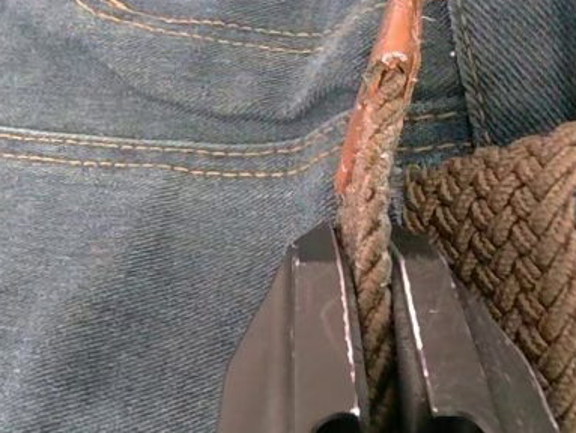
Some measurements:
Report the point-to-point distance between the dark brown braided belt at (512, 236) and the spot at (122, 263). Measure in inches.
3.4 inches.
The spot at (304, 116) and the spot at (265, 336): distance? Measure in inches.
3.1 inches.
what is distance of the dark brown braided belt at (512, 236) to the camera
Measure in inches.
3.4 inches.
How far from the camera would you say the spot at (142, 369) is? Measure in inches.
4.8 inches.
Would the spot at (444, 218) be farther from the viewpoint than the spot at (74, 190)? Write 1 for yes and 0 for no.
0
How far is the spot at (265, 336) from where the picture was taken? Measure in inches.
2.7 inches.
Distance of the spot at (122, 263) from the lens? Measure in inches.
5.3 inches.
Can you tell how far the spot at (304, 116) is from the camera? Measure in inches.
5.4 inches.
